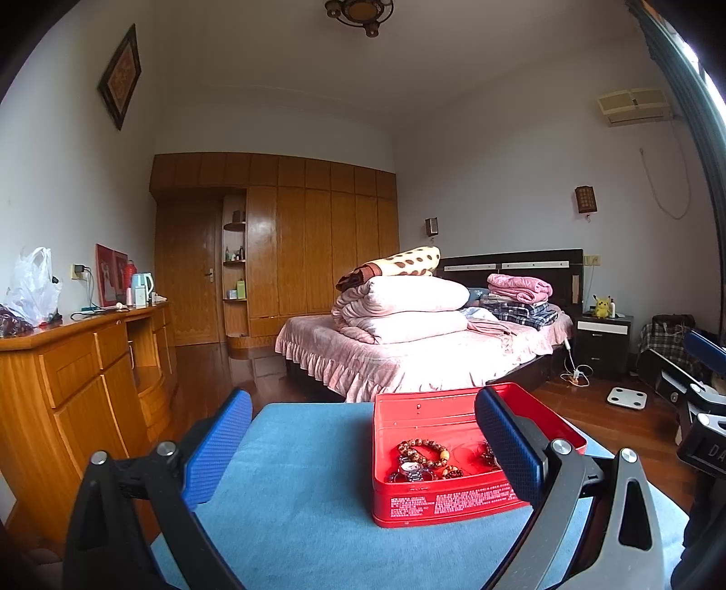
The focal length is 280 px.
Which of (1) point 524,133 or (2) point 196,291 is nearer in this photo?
(1) point 524,133

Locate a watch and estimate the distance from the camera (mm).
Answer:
[410,469], 300 mm

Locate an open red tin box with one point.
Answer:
(453, 501)

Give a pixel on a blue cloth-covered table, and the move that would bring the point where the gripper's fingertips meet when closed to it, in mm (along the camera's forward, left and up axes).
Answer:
(295, 513), offset (113, 76, -192)

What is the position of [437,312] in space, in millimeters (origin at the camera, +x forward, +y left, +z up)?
(1450, -392, -17)

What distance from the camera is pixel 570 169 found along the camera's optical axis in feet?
6.003

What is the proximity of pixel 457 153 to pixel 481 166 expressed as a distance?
0.466m

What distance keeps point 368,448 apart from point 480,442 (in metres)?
0.174

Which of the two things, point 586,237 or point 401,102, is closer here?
point 586,237

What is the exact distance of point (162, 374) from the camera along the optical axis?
136.3cm

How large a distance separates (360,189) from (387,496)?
4.159 m

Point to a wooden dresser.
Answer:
(81, 363)

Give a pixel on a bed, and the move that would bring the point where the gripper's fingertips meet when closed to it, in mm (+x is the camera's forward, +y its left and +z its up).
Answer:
(408, 349), offset (1058, -196, -139)

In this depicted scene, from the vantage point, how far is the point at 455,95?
285.5 cm

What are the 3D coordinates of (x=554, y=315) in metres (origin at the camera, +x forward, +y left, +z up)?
(1.628, -1.339, -0.041)

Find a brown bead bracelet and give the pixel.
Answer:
(424, 451)

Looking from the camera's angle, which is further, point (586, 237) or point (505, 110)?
point (505, 110)

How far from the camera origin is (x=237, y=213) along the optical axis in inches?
127.84

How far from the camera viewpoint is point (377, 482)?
22.1cm

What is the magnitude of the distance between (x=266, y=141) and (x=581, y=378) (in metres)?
4.393

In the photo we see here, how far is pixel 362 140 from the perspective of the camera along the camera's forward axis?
386.4cm

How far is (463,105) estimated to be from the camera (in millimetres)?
2798

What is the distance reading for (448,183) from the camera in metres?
3.250
